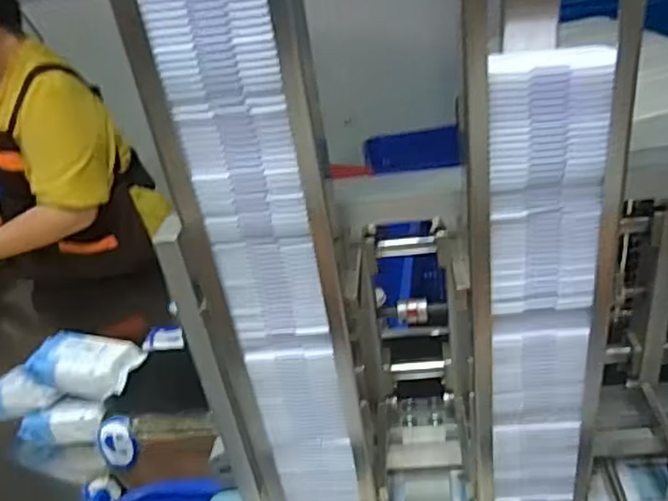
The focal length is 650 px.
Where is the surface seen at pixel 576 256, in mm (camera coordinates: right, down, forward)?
(174, 4, 463)

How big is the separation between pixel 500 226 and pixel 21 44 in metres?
1.291

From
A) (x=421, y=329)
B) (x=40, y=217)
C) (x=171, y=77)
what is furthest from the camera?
(x=40, y=217)

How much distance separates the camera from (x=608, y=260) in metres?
0.463

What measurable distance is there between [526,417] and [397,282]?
189mm

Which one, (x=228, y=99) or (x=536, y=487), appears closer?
(x=228, y=99)

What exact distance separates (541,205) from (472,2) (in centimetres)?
14.2

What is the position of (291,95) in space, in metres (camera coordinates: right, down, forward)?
(-0.026, -0.095, 0.417)

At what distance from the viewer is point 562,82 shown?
0.409 m

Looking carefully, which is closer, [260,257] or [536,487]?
[260,257]

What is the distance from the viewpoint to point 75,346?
3.738 feet

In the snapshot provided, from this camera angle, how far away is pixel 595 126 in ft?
1.362

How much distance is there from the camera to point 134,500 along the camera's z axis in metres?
1.031

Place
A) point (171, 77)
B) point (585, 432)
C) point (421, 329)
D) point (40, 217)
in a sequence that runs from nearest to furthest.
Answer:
point (171, 77) → point (585, 432) → point (421, 329) → point (40, 217)

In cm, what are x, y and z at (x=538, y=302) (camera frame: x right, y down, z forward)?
(15.5, 4.0, 48.4)

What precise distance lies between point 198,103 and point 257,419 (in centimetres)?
27.8

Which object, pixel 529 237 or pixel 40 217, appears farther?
pixel 40 217

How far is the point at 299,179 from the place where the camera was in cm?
44.5

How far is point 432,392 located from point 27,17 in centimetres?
120.8

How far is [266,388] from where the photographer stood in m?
0.544

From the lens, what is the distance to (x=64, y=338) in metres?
1.176

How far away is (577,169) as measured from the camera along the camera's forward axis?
1.412 feet

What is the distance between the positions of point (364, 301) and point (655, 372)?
31.8cm
